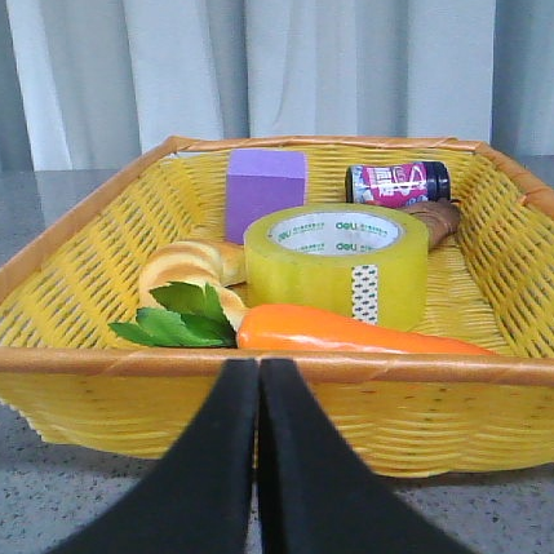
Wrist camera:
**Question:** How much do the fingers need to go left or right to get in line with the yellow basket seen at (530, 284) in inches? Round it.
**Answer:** Roughly 6 in to the right for the yellow basket.

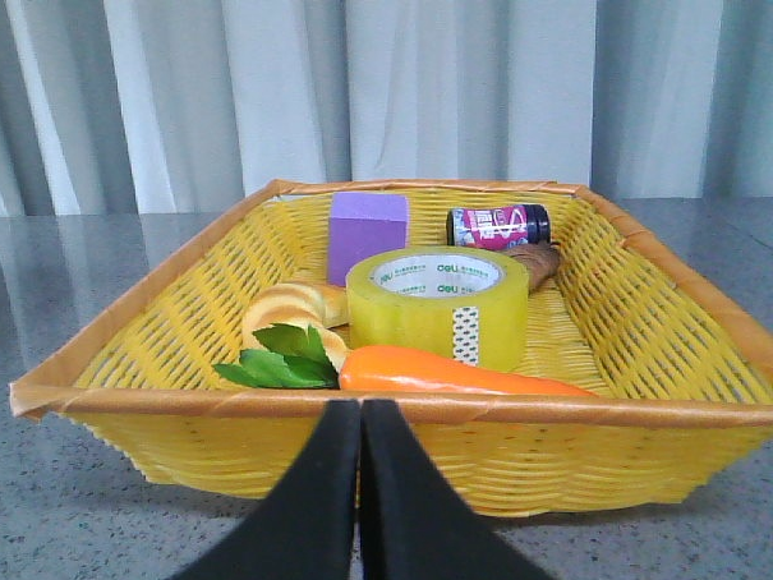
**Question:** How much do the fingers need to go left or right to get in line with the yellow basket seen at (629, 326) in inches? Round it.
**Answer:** Roughly 6 in to the right for the yellow basket.

